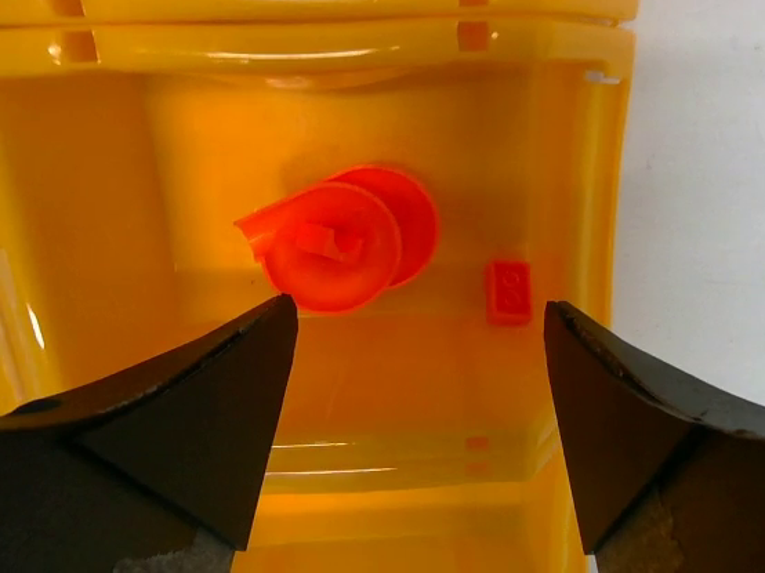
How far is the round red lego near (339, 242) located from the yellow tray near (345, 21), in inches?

approx. 3 inches

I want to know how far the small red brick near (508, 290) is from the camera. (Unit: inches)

approx. 8 inches

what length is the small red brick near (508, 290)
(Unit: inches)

approx. 1 inch

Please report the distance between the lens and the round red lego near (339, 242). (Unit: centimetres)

approx. 19 centimetres

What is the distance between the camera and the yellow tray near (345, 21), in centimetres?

approx. 12 centimetres

